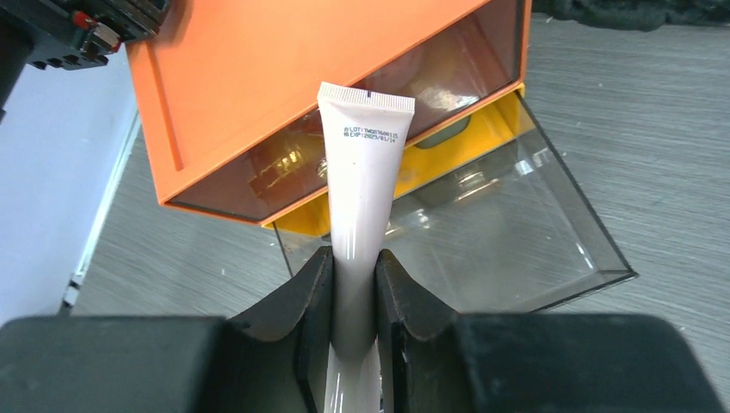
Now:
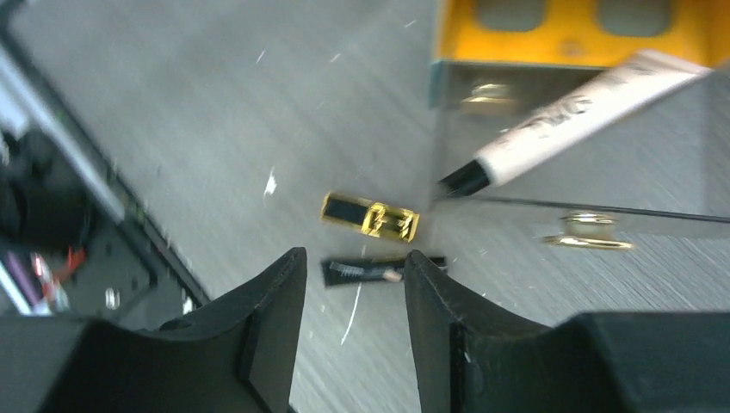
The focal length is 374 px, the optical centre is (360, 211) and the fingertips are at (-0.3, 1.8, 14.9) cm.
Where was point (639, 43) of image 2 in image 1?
[450, 143]
